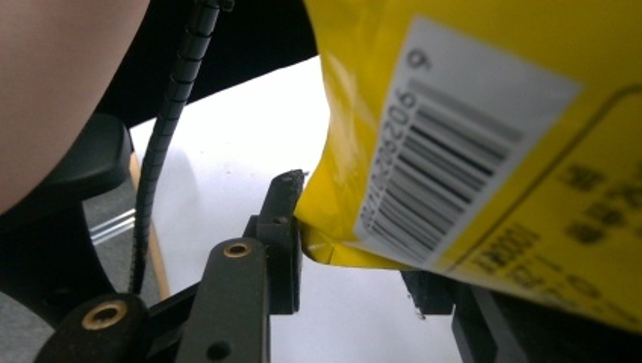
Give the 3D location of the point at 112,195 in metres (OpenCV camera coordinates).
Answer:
(-0.782, 0.056, 1.233)

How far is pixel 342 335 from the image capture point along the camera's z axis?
188mm

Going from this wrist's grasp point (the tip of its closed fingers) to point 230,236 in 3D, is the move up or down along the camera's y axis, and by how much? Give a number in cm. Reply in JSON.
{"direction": "down", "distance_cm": 3.5}

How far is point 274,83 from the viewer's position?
0.375 meters

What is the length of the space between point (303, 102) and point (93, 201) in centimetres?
122.1

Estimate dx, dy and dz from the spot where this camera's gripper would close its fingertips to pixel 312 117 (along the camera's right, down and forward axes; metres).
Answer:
(-0.016, -0.070, 0.213)

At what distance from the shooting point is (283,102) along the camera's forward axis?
34.9cm

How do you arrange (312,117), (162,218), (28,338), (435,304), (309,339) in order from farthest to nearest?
(28,338), (312,117), (162,218), (309,339), (435,304)

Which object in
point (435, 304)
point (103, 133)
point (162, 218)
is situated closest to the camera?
point (435, 304)

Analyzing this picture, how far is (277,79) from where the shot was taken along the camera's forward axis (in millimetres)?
381

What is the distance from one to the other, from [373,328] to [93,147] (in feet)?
0.710

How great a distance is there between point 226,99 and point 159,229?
6.71 inches

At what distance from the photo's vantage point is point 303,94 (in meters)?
0.354

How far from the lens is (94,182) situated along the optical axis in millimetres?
209

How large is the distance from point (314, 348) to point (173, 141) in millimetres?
245

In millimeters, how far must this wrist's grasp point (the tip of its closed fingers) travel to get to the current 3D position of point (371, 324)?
111

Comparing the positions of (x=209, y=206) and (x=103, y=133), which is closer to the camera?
(x=103, y=133)

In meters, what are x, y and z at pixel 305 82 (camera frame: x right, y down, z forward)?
(-0.017, -0.111, 0.368)

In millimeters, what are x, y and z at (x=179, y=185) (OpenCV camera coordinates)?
(-124, 4, 289)

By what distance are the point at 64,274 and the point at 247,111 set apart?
21.7cm

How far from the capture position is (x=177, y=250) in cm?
24.4

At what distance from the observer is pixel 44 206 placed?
0.204 metres

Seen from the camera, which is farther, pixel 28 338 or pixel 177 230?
pixel 28 338

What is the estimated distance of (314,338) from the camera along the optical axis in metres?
0.190

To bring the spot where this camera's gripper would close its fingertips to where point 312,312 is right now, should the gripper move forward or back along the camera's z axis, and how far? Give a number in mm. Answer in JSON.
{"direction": "forward", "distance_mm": 87}

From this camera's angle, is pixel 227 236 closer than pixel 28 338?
Yes

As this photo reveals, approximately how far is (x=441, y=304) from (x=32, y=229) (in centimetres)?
28.3
